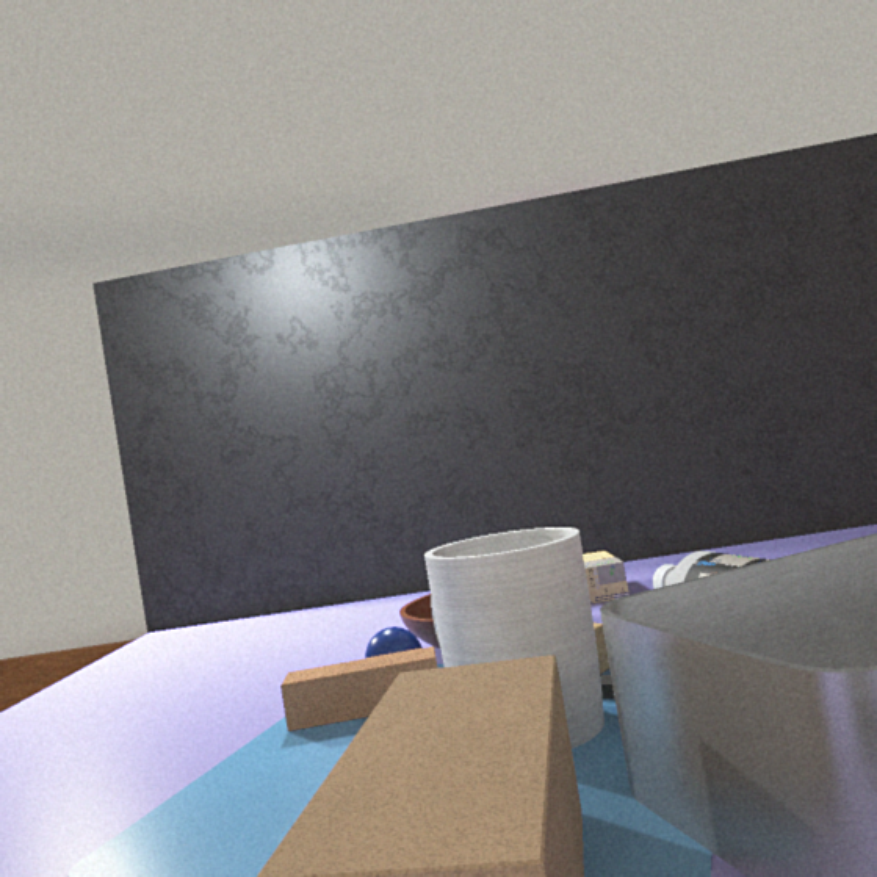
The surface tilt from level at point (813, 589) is 90 deg.
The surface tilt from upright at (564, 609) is 1 deg.
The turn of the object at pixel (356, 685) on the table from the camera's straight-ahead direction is 87 deg.
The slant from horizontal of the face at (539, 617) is 89 deg.
